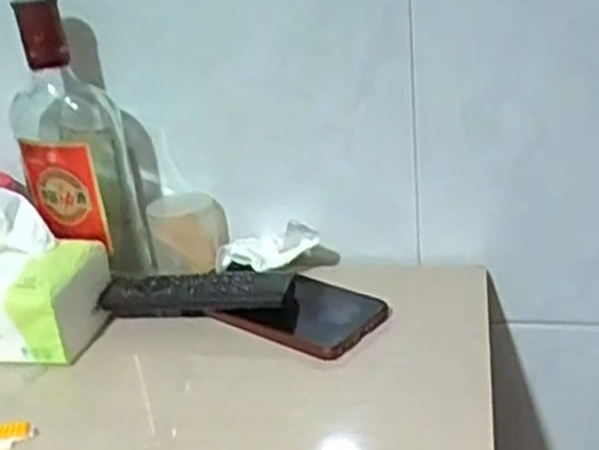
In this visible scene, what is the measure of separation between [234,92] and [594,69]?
30.7 centimetres

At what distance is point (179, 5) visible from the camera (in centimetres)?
71.7

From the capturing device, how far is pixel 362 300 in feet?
2.069

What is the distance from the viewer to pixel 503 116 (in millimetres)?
632

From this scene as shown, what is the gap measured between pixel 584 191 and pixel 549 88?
101mm

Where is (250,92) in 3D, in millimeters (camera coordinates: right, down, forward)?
(-43, -117, 732)

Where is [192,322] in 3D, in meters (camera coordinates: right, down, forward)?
(-0.083, 0.076, 0.644)

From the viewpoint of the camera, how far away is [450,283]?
2.212ft

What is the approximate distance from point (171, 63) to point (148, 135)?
4.23 inches

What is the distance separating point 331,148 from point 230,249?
4.78 inches

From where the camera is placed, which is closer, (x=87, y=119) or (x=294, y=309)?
(x=294, y=309)

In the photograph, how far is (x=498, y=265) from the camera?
0.700 meters

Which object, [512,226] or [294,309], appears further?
[512,226]

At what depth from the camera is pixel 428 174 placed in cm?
68.3

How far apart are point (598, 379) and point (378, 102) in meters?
0.310

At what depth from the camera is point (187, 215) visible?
69.0 centimetres

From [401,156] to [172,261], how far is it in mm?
212

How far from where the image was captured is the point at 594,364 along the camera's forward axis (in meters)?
0.708

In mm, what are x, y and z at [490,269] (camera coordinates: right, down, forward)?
(162, 38, 695)

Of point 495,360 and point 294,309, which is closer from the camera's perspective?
point 294,309

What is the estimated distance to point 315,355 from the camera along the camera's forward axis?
1.906 ft
